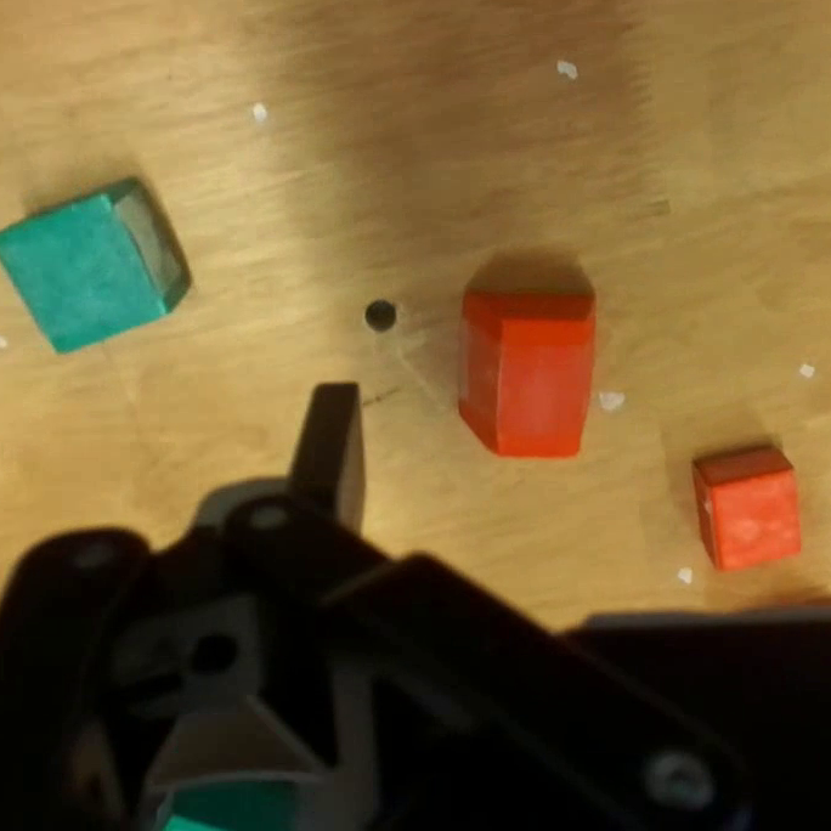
Any idea how wide the smaller red block is?
Answer:
About 1.2 in.
